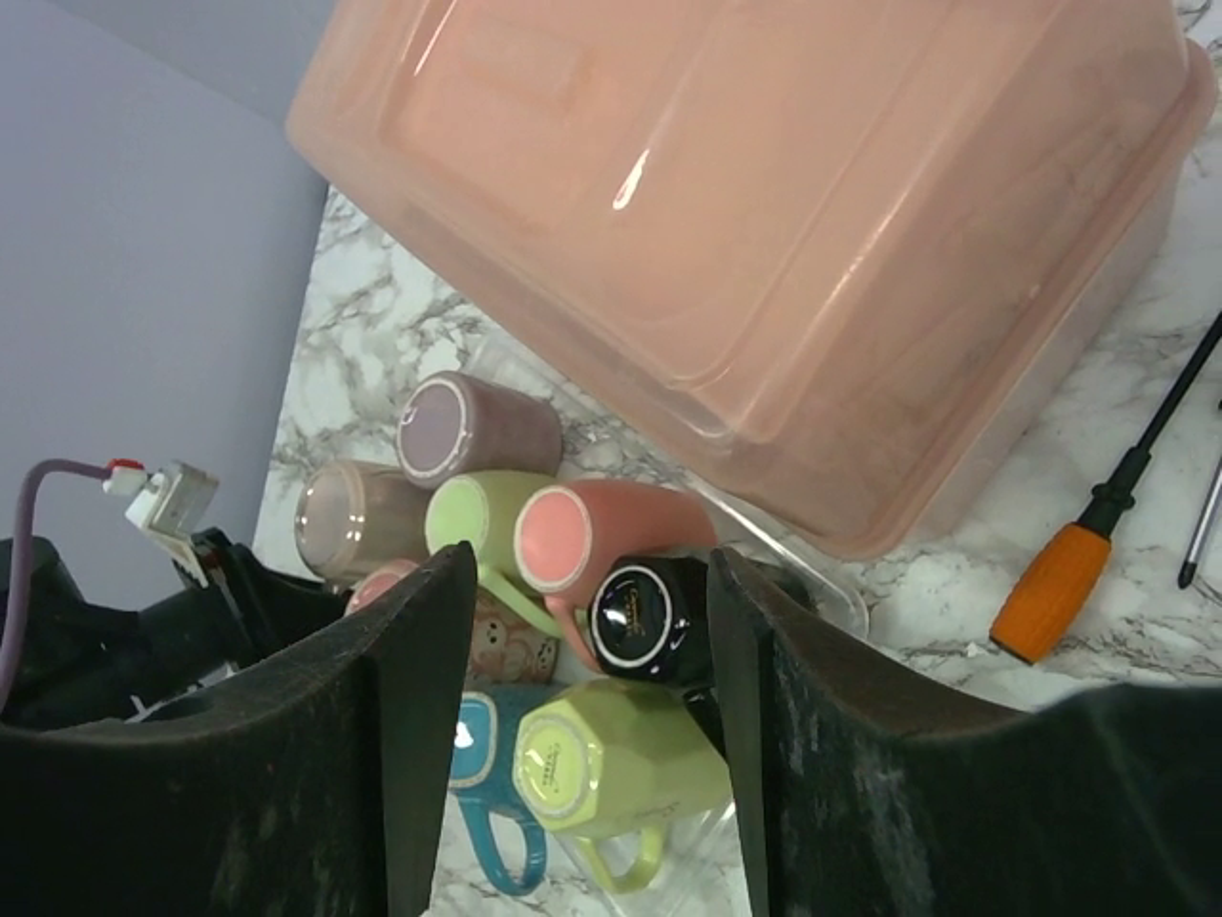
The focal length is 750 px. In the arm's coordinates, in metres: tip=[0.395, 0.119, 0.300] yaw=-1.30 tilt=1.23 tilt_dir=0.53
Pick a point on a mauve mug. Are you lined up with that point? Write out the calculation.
Mauve mug: at (464, 425)
Spot straight below the gripper: (961, 624)
Offset right in the image ≈ -0.265 m
Offset up in the image ≈ 0.138 m
Image right, in the arm's axes = (cos(yaw), sin(yaw)) = (cos(-1.30), sin(-1.30)) = (0.267, -0.964)
Image up, in the arm's axes = (-sin(yaw), cos(yaw)) = (0.964, 0.267)
Move = offset right × image right + offset up × image up = -0.265 × (0.267, -0.964) + 0.138 × (0.964, 0.267) = (0.062, 0.292) m
New position = tip + move = (0.395, 0.119) + (0.062, 0.292) = (0.457, 0.411) m
Length of the move = √(0.062² + 0.292²) = 0.299 m
Lined up (within 0.02 m)? 0.299 ≥ 0.02, so no
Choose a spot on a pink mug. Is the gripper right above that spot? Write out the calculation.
Pink mug: at (575, 526)
Spot straight below the gripper: (961, 624)
Offset right in the image ≈ -0.157 m
Offset up in the image ≈ 0.054 m
Image right, in the arm's axes = (cos(yaw), sin(yaw)) = (cos(-1.30), sin(-1.30)) = (0.267, -0.964)
Image up, in the arm's axes = (-sin(yaw), cos(yaw)) = (0.964, 0.267)
Move = offset right × image right + offset up × image up = -0.157 × (0.267, -0.964) + 0.054 × (0.964, 0.267) = (0.010, 0.166) m
New position = tip + move = (0.395, 0.119) + (0.010, 0.166) = (0.405, 0.285) m
Length of the move = √(0.010² + 0.166²) = 0.166 m
Lined up (within 0.02 m)? 0.166 ≥ 0.02, so no
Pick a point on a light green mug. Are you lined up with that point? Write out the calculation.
Light green mug: at (472, 507)
Spot straight below the gripper: (961, 624)
Offset right in the image ≈ -0.238 m
Offset up in the image ≈ 0.077 m
Image right, in the arm's axes = (cos(yaw), sin(yaw)) = (cos(-1.30), sin(-1.30)) = (0.267, -0.964)
Image up, in the arm's axes = (-sin(yaw), cos(yaw)) = (0.964, 0.267)
Move = offset right × image right + offset up × image up = -0.238 × (0.267, -0.964) + 0.077 × (0.964, 0.267) = (0.011, 0.250) m
New position = tip + move = (0.395, 0.119) + (0.011, 0.250) = (0.406, 0.369) m
Length of the move = √(0.011² + 0.250²) = 0.250 m
Lined up (within 0.02 m)? 0.250 ≥ 0.02, so no
